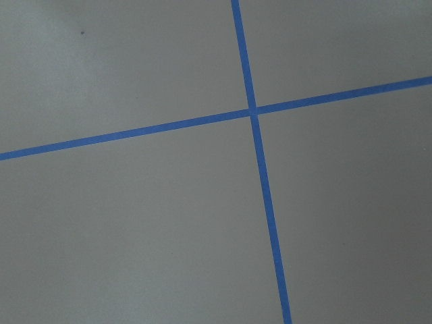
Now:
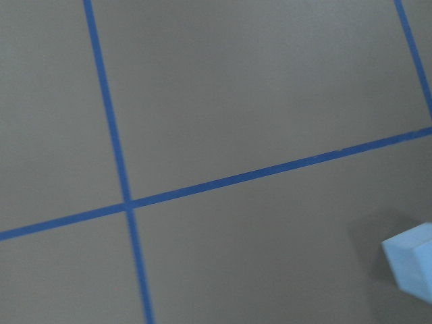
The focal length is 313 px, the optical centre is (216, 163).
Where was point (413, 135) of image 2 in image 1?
out of view
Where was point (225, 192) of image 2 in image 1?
[345, 105]
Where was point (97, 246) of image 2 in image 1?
[224, 146]
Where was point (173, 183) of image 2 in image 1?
[296, 94]
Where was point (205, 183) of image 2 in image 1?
[327, 95]
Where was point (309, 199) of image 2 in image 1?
out of view
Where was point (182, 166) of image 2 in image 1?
[306, 77]
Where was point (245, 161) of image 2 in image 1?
[368, 76]
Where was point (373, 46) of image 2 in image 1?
out of view
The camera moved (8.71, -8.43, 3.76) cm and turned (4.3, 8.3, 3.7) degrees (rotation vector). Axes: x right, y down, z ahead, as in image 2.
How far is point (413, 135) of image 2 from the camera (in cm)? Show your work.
Match in image 1: out of view, so can't triangulate
Depth by eye ≈ 39.1 cm
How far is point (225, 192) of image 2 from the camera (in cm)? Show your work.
Match in image 1: (345, 105)
Lens distortion: small
Without the rotation = (345, 105) rotated by (-4.3, -8.3, -3.7) degrees = (291, 125)
Disparity in y = 125 − 192 = -67 px
Pixels from centre = 125 − 163 = -38 px
Depth = (focal length × move down − pixels from centre × move ahead) ÷ disparity = (313 × (-8.43) − (-38) × 3.76) ÷ (-67) = (-2638.59 − (-142.88)) ÷ (-67) = -2495.71 ÷ (-67) = 37.2 cm
